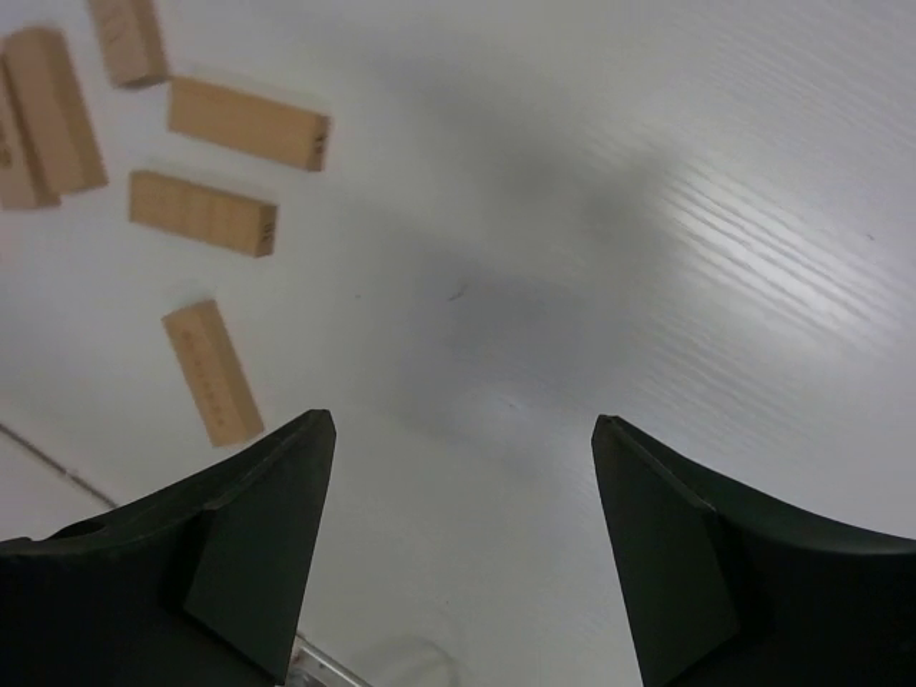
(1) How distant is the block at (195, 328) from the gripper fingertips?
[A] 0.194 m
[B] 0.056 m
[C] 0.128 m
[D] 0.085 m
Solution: [A] 0.194 m
